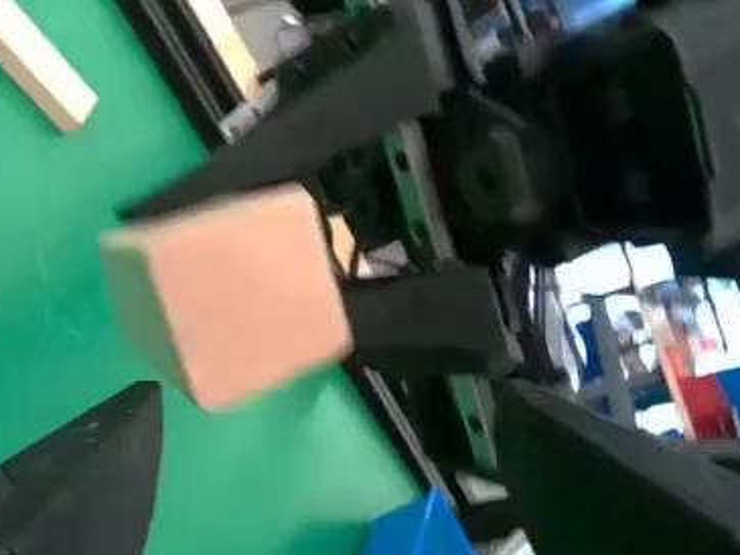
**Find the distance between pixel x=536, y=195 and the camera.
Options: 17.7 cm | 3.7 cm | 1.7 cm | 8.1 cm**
17.7 cm

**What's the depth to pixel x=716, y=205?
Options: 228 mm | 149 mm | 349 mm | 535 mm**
149 mm

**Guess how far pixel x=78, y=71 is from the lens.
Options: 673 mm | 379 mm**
379 mm

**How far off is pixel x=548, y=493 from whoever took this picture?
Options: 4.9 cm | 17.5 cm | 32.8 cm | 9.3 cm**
9.3 cm

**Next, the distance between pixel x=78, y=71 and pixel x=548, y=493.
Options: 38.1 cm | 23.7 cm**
38.1 cm

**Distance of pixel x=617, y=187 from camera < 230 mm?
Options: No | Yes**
Yes

